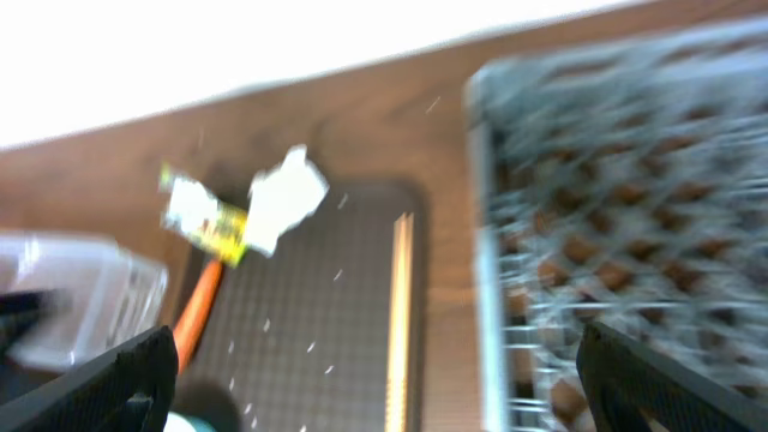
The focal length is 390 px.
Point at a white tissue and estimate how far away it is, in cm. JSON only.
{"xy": [289, 190], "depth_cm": 47.0}
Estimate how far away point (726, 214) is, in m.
0.343
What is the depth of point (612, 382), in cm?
7.8
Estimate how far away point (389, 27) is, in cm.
49.5
